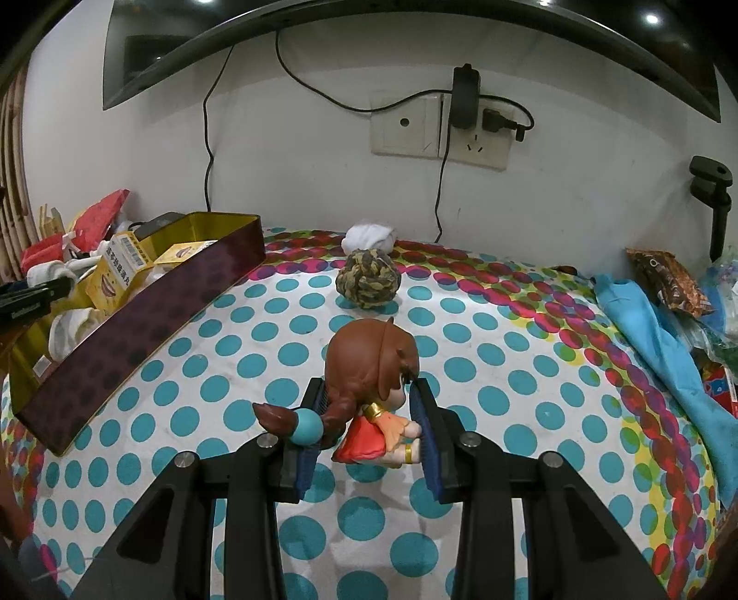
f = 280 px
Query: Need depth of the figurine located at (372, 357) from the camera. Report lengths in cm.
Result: around 10.5 cm
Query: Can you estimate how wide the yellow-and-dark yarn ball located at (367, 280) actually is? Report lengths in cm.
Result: around 4.9 cm
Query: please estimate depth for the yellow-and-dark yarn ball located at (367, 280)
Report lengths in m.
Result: around 0.222 m
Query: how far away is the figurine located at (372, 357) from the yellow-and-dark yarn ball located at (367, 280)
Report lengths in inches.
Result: around 4.9 in
